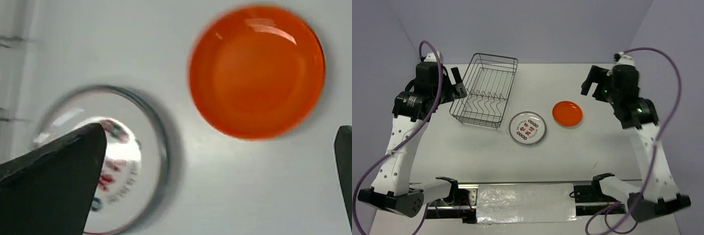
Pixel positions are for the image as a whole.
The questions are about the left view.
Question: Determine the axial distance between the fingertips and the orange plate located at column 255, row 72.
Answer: 226 mm.

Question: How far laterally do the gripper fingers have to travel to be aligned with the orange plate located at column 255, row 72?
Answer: Right by 30 mm.

